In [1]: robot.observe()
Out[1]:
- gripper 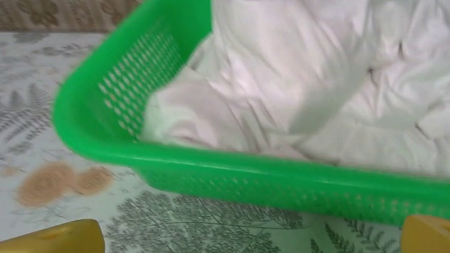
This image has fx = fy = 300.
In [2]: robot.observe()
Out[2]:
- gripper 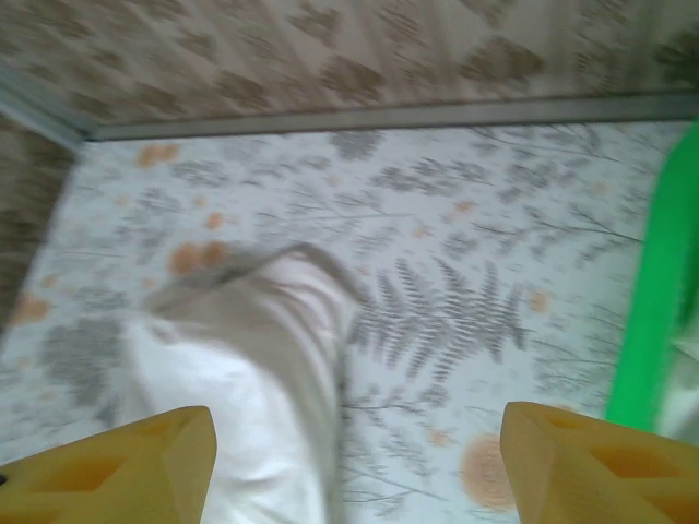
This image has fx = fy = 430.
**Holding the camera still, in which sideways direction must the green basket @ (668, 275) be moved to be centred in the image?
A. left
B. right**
A

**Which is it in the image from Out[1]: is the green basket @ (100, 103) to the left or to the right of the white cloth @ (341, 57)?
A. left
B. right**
A

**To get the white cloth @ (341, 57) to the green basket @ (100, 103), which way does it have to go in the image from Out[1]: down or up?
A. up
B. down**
B

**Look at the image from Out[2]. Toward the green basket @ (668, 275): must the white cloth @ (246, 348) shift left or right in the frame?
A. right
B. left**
A

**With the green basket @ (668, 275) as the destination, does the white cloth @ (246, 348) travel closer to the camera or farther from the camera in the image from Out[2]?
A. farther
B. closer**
B

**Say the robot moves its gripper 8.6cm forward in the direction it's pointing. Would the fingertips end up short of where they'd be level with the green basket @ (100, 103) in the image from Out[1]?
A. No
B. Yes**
B

